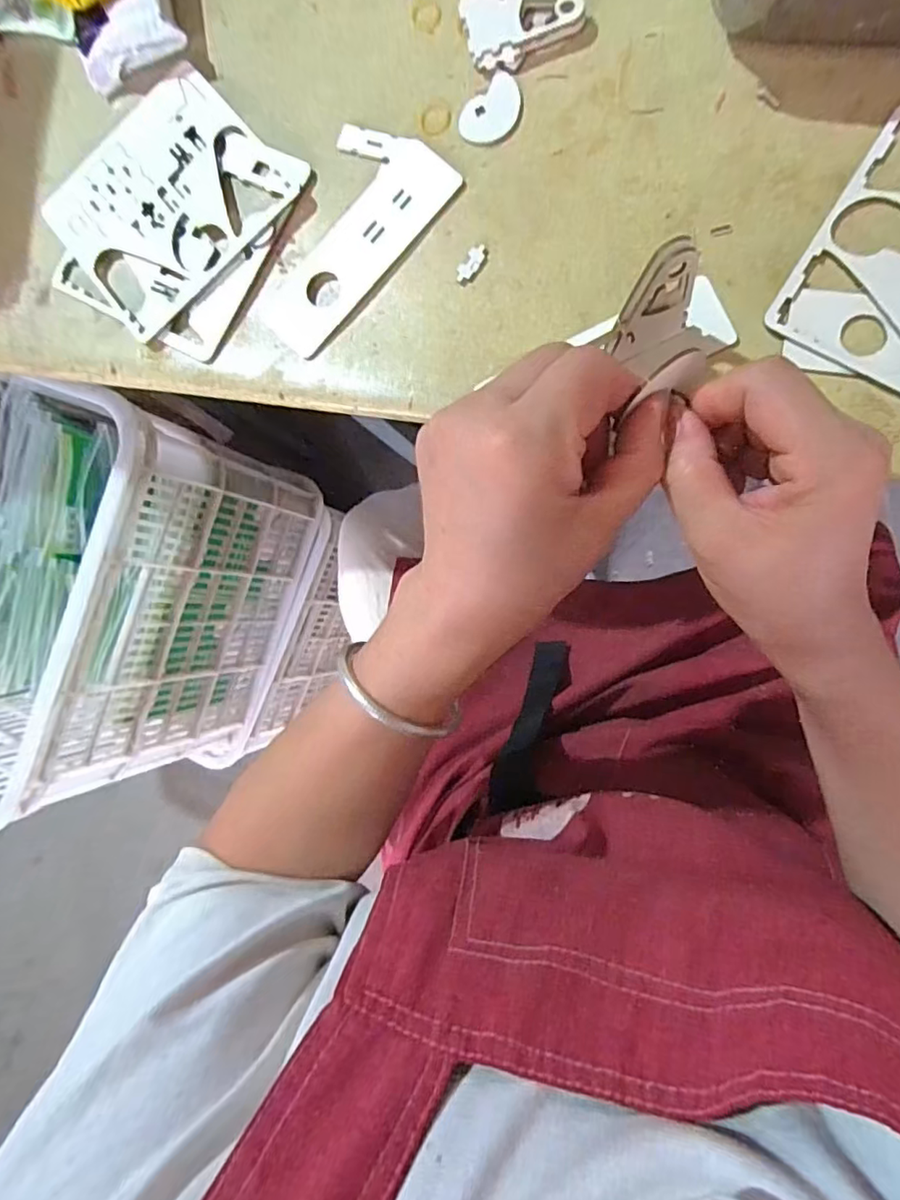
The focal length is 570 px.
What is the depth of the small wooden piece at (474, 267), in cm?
34.6
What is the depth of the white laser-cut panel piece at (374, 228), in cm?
35.7
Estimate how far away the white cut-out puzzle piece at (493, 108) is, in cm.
35.0
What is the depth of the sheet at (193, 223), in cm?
37.7
